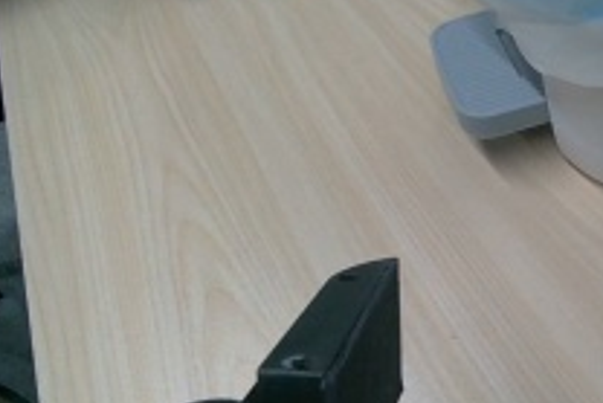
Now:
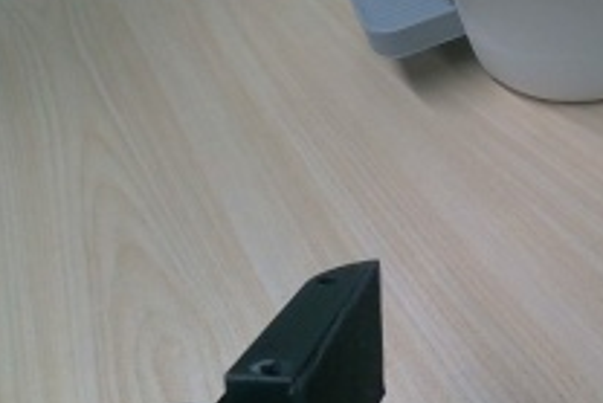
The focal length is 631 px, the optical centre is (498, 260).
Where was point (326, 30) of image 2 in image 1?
[402, 88]
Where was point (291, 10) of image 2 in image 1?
[367, 62]
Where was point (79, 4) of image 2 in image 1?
[153, 28]
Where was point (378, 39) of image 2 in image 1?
[467, 120]
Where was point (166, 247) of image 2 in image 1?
[254, 294]
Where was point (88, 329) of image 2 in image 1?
[181, 368]
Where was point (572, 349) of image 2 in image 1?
out of view
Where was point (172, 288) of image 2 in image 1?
[262, 336]
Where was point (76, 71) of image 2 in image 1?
[154, 99]
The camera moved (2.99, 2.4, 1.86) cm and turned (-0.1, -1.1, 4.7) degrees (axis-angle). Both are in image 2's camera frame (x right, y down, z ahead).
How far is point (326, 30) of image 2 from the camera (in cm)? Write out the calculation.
In image 1: (402, 88)
Lens distortion: small
Corrected for the turn = (402, 88) rotated by (0.1, 1.1, -4.7) degrees = (401, 95)
Shift in x = 401 − 326 = 75 px
Pixels from centre = 401 − 498 = -97 px
Depth = (focal length × move right − pixels from centre × move ahead) / shift = (631 × 2.99 − (-97) × 1.86) / 75 = (1886.69 − (-180.42)) / 75 = 2067.11 / 75 = 27.6 cm
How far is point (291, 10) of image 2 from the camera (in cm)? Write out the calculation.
In image 1: (367, 62)
Lens distortion: small
Corrected for the turn = (367, 62) rotated by (0.1, 1.1, -4.7) degrees = (364, 72)
Shift in x = 364 − 291 = 73 px
Pixels from centre = 364 − 498 = -134 px
Depth = (focal length × move right − pixels from centre × move ahead) / shift = (631 × 2.99 − (-134) × 1.86) / 73 = (1886.69 − (-249.24)) / 73 = 2135.93 / 73 = 29.3 cm
